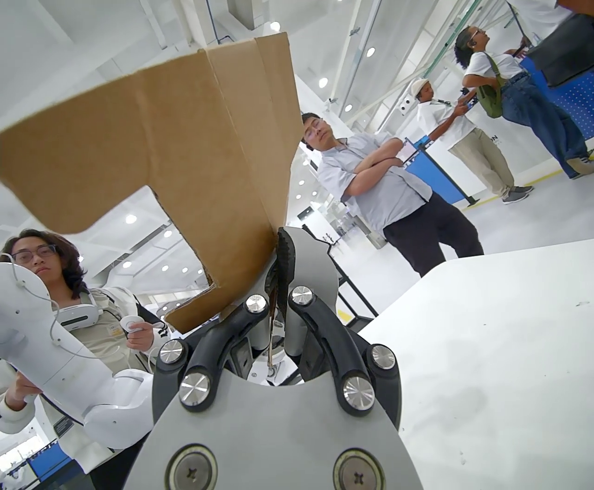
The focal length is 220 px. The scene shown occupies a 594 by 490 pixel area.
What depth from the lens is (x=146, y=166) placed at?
2.63 inches

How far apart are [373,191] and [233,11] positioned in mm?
3141

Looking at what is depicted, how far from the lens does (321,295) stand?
95 mm

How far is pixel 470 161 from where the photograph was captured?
2331mm

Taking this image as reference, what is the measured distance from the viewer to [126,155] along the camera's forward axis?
0.204 ft

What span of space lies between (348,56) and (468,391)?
481.5 centimetres

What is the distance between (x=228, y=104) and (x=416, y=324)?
516mm

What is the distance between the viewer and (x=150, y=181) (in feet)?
0.225

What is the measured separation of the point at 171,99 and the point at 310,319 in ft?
0.279

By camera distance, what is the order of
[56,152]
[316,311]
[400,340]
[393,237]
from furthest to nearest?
[393,237] > [400,340] > [316,311] > [56,152]

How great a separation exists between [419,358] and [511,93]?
2.586m

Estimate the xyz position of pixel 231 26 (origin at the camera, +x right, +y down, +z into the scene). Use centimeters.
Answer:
(-66.8, -258.6, 257.6)

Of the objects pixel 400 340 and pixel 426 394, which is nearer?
pixel 426 394

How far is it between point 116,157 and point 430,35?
5.743 meters

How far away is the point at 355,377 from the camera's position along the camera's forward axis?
6.1 centimetres

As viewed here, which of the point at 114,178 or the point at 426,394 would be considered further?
the point at 426,394

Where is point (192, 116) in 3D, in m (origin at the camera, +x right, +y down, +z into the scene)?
(-0.032, -0.041, 0.074)

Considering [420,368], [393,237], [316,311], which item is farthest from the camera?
[393,237]

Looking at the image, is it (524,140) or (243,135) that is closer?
(243,135)

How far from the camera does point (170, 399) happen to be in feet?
0.199

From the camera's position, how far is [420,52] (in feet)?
13.005

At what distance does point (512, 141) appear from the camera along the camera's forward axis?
2.416 metres

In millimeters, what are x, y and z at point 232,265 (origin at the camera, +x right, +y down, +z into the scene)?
(-24, 11, 98)
